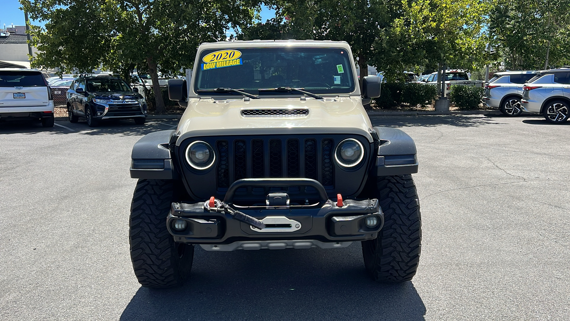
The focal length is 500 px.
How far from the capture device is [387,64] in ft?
60.6

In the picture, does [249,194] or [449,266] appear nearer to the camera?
[249,194]

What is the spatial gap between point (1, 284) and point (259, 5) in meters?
16.8

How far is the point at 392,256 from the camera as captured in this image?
11.7 feet

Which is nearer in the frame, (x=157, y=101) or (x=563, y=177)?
(x=563, y=177)

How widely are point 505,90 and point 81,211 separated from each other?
15.9 metres

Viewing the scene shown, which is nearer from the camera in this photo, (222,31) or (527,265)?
(527,265)

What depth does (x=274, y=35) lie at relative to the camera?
1880cm

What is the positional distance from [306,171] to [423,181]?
14.3 ft

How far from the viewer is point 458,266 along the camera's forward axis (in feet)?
13.8

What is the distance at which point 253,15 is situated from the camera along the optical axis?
781 inches

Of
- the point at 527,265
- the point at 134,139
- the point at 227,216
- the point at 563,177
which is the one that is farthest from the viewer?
the point at 134,139

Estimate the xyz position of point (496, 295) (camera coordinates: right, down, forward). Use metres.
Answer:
(1.54, 0.98, 3.64)

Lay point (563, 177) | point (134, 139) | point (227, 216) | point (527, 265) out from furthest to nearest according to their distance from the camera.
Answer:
point (134, 139), point (563, 177), point (527, 265), point (227, 216)

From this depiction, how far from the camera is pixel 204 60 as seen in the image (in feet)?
16.0

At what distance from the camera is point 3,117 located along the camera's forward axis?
14.6 metres

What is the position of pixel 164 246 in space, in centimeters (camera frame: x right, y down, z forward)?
(-85, 60, 352)

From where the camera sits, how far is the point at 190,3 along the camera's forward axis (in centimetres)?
1720

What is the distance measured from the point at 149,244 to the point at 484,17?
71.1 ft

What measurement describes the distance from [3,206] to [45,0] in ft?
44.7

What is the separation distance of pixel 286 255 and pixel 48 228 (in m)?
2.69

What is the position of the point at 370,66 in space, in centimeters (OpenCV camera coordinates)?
(324, -356, 1894)

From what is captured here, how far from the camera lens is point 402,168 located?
3.47 meters
